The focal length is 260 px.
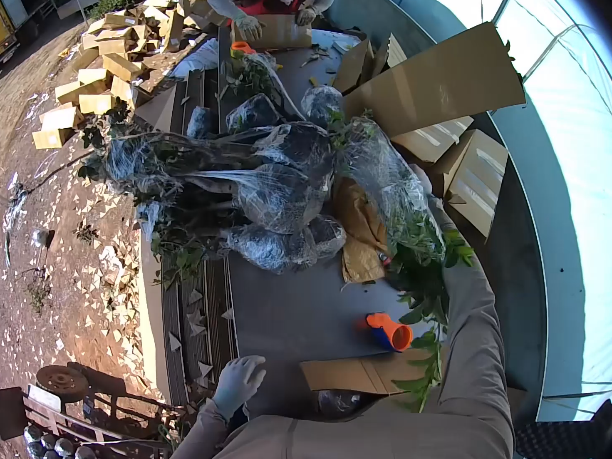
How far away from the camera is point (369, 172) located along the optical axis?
437mm

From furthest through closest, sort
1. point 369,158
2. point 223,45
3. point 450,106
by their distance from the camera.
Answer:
point 223,45
point 450,106
point 369,158

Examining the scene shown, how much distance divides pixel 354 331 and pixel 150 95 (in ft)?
7.412

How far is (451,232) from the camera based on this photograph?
1.345 feet

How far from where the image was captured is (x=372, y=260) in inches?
29.78

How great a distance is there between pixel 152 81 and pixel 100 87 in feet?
1.711

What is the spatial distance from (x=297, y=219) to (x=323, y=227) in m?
0.182

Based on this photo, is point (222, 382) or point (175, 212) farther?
point (175, 212)

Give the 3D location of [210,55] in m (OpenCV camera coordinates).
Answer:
(-0.770, -1.566, 1.772)

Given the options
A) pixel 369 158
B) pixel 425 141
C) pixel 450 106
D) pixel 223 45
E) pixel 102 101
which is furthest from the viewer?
pixel 102 101

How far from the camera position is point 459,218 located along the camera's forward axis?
29.86 inches

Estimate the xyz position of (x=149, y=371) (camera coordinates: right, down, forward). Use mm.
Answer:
(-894, 843, 1126)

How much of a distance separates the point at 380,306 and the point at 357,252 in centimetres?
18.5

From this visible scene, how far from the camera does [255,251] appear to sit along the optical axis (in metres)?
0.540

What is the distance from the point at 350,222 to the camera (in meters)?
0.744

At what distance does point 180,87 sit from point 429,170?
4.437 feet

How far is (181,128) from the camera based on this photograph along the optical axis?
1112 mm

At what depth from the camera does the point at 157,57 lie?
191.4 centimetres

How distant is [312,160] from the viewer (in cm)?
51.6

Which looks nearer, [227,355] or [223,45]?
[227,355]

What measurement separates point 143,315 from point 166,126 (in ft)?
3.609

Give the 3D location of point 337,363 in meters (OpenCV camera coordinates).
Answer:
(0.096, 0.355, 0.618)

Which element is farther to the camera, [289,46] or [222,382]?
[289,46]
